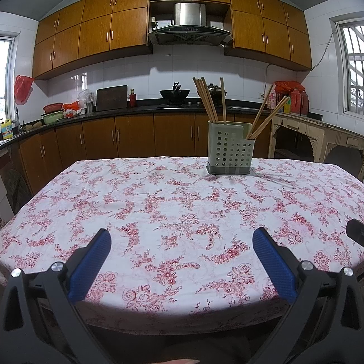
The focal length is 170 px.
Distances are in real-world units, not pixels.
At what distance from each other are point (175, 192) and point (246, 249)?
0.211 meters

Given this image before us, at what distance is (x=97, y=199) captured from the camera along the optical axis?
362 millimetres

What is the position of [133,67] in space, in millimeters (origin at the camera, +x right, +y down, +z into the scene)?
(-603, -1426, 1728)

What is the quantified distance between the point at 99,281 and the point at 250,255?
0.219m

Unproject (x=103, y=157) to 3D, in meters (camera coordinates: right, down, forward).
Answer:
(-0.823, -0.258, 1.646)

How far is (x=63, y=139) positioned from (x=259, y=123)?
208.1 centimetres

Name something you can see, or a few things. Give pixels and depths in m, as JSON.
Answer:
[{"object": "table", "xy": [155, 294], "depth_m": 0.175}, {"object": "dark kitchen counter", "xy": [116, 112], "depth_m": 1.501}, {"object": "utensil holder", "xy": [229, 150], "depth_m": 0.452}]

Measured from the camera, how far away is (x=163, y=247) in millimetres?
248

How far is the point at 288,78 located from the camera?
177.2 centimetres

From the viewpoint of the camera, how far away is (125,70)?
173.8cm

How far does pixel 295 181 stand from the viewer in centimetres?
45.2

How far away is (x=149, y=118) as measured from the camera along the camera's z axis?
4.925 feet

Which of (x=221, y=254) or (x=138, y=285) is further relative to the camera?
(x=221, y=254)

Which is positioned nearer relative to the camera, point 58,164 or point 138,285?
point 138,285

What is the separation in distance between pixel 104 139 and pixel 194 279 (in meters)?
1.676

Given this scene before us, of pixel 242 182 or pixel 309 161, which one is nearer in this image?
pixel 242 182

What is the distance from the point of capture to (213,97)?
1634 millimetres

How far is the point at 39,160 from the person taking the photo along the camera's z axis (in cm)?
125.1
